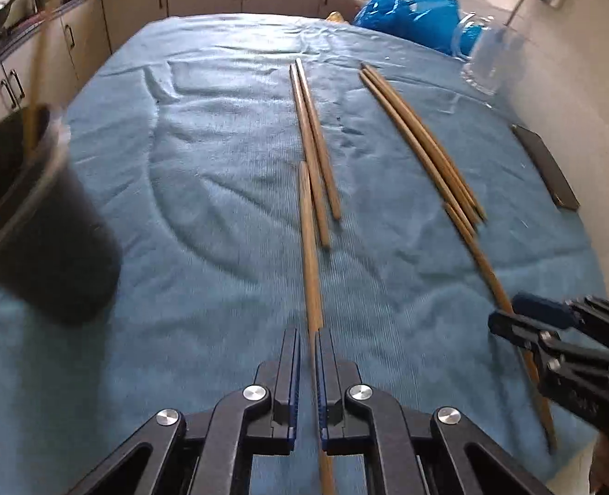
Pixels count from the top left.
line length the spot at (366, 432) to the blue cloth @ (219, 186):
17 centimetres
the blue cloth @ (219, 186) range from camera:
19 centimetres
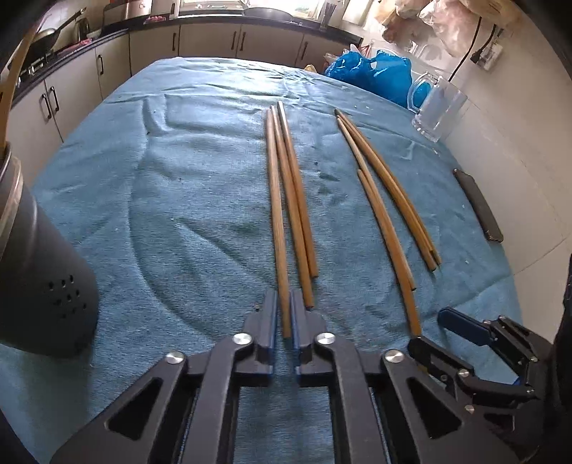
line length the blue towel @ (179, 196) to the spot at (411, 299):
19 centimetres
the spot at (124, 322) range from camera:
10 centimetres
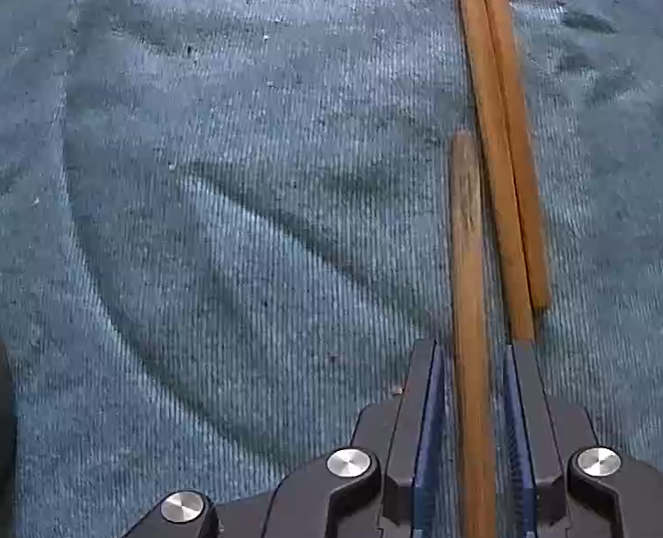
line length the spot at (528, 257) to the blue towel @ (213, 65):
11 centimetres
the blue towel @ (213, 65) range from camera:
15 centimetres
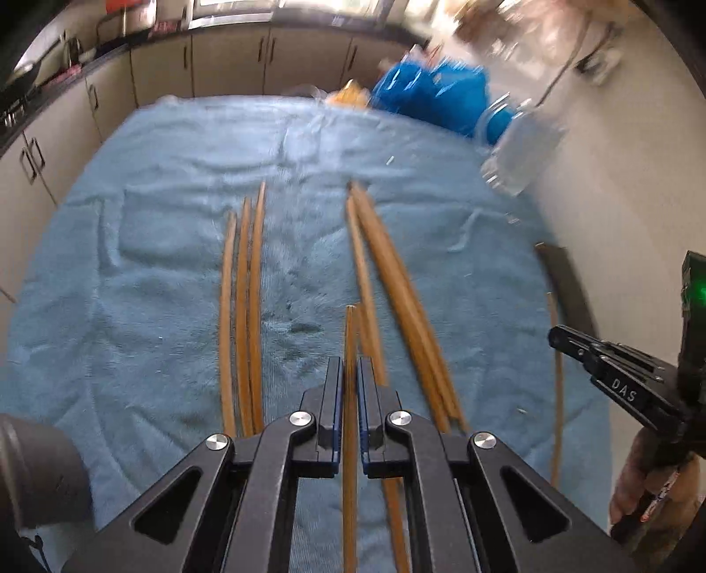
line length the spot at (583, 321) to the blue cloth @ (155, 287):
48 centimetres
the blue cloth @ (155, 287) range from camera:
17 centimetres
